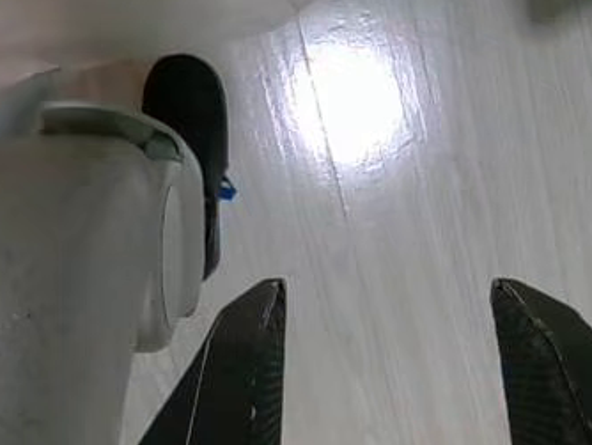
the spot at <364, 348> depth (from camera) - 684mm.
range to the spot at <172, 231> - 295mm.
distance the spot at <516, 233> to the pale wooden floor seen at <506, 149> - 80mm.
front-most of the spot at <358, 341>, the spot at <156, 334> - The spot at <156, 334>.
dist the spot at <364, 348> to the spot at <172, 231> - 422mm.
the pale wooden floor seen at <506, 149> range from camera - 649mm.
